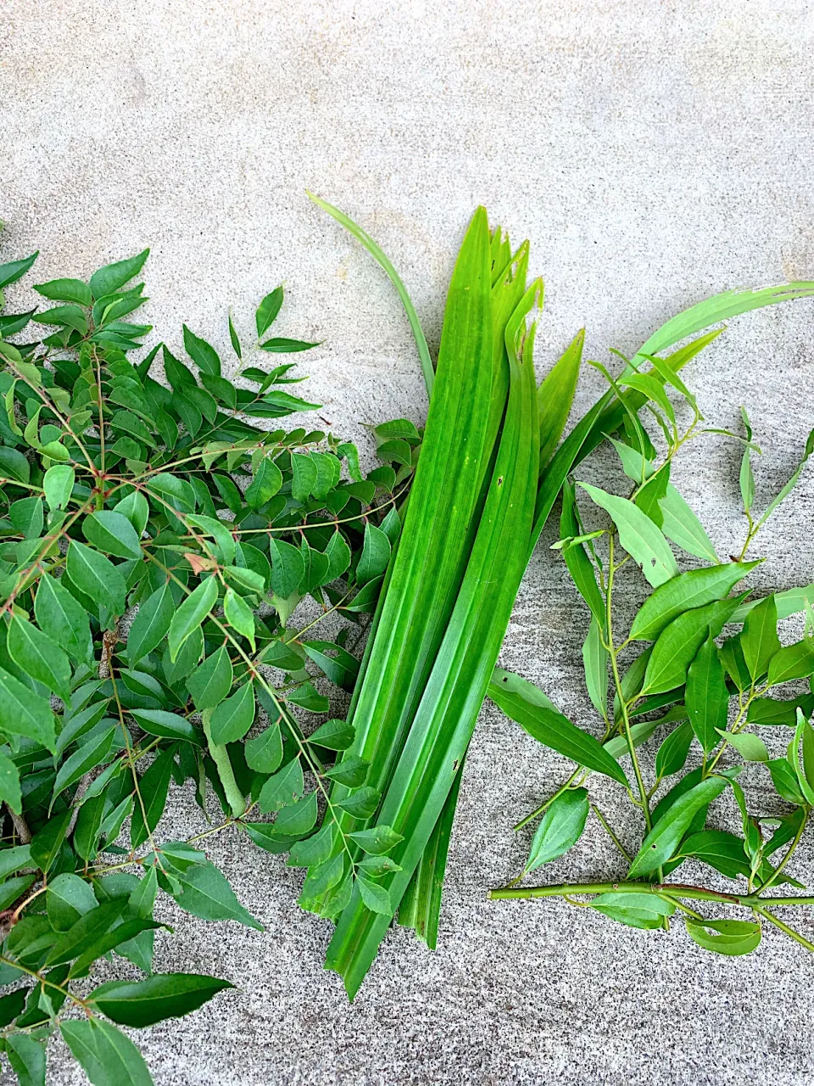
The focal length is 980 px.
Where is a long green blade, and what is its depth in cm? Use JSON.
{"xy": [456, 665], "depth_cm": 51.8}
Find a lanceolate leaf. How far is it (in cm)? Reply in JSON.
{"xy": [558, 733], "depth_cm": 52.6}
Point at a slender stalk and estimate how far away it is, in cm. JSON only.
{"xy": [621, 695], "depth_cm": 54.3}
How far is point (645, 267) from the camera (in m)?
0.59
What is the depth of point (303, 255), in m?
0.59
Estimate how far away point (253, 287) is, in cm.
59.0
